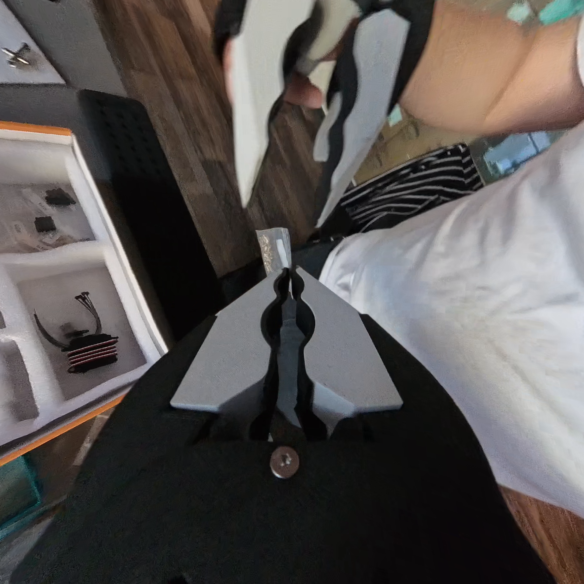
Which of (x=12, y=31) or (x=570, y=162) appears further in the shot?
(x=12, y=31)

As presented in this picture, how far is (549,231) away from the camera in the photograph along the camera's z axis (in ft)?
0.590

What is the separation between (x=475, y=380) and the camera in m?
0.204

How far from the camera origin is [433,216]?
28.3 cm

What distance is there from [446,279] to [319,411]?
0.683ft

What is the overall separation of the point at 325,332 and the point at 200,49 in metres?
2.358

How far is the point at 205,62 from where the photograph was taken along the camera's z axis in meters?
1.639

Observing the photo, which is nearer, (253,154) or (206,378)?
(206,378)

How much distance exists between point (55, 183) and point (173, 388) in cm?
44.4

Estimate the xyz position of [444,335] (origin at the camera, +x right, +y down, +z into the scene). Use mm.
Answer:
(137, 39, 221)

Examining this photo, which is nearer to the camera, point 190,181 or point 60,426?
point 60,426

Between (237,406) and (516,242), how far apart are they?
0.786 feet

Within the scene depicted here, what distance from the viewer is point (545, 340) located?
0.559 ft

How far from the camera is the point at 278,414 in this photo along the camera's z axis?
17.59 inches

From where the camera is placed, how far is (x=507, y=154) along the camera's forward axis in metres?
1.635

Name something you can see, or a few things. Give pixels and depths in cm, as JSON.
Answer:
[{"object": "black perforated panel", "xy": [151, 189], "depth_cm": 41.9}]

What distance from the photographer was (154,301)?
38.3 cm

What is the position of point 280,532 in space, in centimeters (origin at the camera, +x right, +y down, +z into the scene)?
(-0.2, 4.1, 4.1)
